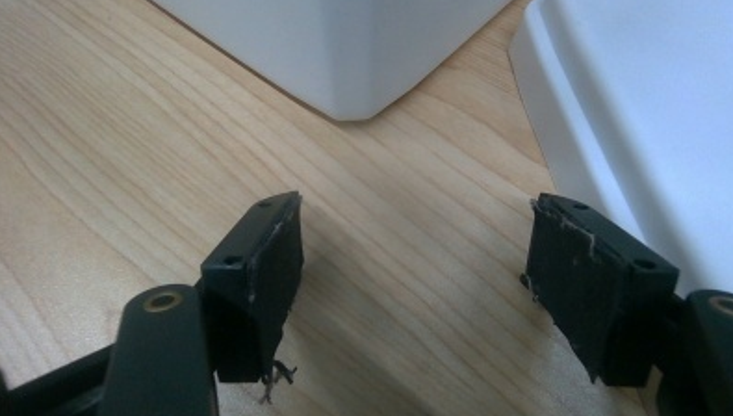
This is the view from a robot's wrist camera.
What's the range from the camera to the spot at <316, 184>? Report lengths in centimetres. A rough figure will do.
About 12 centimetres.
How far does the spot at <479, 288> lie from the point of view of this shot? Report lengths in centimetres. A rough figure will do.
About 10 centimetres.
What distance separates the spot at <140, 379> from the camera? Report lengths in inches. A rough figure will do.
About 2 inches.
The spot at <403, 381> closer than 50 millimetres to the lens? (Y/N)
N.
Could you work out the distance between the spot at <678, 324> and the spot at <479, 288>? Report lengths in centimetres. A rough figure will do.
About 5 centimetres.
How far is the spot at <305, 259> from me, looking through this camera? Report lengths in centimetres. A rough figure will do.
About 11 centimetres.
